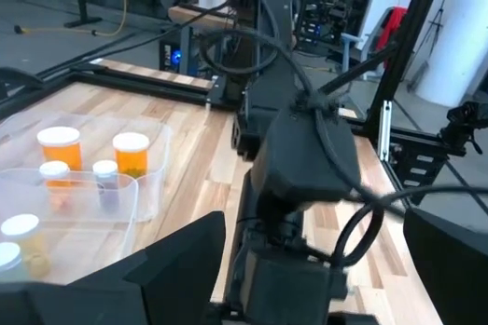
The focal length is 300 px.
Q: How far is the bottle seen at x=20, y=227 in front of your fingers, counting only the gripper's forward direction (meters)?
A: 0.143
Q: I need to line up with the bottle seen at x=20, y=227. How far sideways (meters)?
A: left by 0.255
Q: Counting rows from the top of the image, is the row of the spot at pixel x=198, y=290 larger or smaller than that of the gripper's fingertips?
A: larger
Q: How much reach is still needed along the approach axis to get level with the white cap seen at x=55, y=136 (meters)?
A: 0.287
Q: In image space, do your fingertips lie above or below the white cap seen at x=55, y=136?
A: below
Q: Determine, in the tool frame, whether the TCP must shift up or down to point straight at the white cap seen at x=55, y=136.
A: down
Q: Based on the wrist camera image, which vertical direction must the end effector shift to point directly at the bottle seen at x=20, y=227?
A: down
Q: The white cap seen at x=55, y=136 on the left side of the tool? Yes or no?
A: yes
